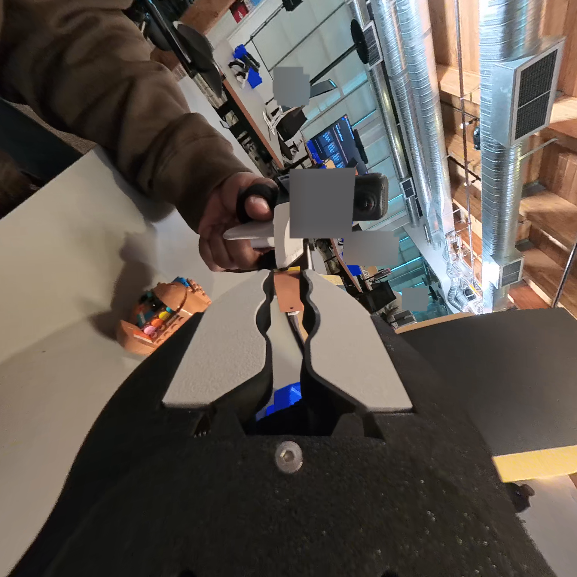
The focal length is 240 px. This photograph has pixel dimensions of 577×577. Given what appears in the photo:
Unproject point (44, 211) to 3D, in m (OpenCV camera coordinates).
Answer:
(-0.191, -0.060, 0.190)

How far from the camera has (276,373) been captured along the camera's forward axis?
0.370m

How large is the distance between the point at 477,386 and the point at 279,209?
618 mm

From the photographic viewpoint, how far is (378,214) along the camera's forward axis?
24.6cm

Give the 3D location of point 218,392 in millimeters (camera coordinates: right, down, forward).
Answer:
(-19, 28, 66)

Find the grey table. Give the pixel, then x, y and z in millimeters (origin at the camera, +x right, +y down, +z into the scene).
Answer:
[78,234], at (-177, -46, 204)

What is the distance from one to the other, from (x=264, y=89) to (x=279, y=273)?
18.543 feet

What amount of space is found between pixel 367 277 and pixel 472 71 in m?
3.373

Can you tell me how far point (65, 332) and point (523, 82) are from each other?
10.657 ft

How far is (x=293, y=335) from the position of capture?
1.593ft

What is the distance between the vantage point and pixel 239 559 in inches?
1.49

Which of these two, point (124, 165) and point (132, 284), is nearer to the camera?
point (132, 284)

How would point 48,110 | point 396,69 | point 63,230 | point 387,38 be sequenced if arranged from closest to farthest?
point 63,230, point 48,110, point 387,38, point 396,69

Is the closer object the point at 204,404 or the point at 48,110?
the point at 204,404

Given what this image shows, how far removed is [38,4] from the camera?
0.651 ft

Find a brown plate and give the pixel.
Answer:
(287, 295)

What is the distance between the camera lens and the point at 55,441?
14.1cm

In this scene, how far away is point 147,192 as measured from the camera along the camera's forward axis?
289mm

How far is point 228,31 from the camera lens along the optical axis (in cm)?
347.6
